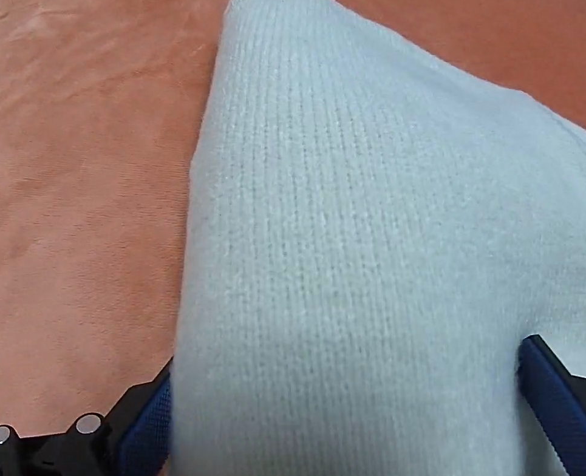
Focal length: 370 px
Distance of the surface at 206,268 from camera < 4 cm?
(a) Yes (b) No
b
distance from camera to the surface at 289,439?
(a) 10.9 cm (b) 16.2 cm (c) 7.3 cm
c
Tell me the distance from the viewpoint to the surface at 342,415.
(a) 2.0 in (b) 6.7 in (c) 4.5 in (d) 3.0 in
d
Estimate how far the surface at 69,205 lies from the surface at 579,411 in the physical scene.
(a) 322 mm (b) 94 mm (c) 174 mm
c
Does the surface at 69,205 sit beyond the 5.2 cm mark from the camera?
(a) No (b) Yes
b
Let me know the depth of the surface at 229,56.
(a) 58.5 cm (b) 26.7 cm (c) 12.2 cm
c
